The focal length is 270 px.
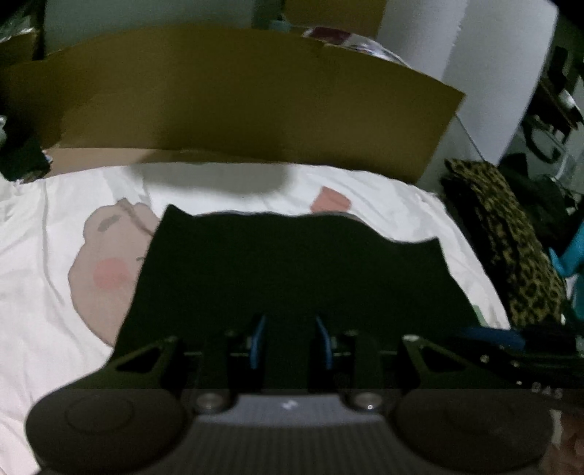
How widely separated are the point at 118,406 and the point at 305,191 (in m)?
0.34

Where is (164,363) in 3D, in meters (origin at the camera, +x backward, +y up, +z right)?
(-0.073, -0.033, -0.039)

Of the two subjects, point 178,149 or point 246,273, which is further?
point 178,149

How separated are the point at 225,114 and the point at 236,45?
0.11 metres

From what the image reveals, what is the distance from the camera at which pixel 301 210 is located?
33.0 cm

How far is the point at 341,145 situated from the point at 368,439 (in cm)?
42.6

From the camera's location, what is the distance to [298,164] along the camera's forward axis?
400 millimetres

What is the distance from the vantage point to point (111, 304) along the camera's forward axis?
0.647 ft

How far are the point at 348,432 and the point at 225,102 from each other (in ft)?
1.40

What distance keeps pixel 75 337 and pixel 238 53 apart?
1.291 feet

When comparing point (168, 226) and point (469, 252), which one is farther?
point (469, 252)

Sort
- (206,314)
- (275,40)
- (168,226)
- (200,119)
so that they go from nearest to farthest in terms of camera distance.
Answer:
(206,314) < (168,226) < (275,40) < (200,119)

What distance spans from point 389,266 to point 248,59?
33.2 cm

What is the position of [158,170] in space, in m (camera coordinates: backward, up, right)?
(-0.336, 0.124, -0.185)

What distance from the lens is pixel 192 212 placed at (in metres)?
0.29

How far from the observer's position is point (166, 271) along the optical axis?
0.20 meters

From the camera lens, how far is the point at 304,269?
0.742ft

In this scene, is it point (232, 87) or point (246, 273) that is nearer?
point (246, 273)

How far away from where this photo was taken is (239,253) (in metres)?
0.23

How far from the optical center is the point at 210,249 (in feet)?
0.73

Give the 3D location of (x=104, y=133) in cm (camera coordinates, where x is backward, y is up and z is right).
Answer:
(-37.5, 23.1, -34.3)

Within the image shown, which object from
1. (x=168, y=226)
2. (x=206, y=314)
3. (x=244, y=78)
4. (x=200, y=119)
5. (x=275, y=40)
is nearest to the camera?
(x=206, y=314)

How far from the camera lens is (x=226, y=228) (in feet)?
0.78
